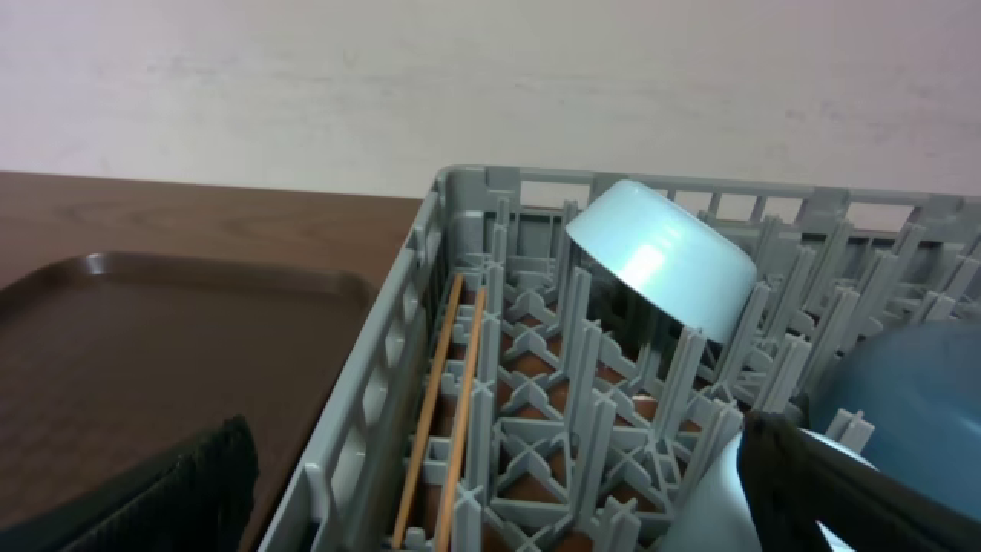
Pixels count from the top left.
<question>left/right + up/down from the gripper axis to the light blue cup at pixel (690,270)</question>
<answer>105 mm right, 34 mm down</answer>
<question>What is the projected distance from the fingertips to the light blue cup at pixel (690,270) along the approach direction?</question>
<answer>163 mm</answer>
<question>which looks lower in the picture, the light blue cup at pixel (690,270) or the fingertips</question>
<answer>the fingertips</answer>
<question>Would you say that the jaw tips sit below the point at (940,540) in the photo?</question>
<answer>no</answer>
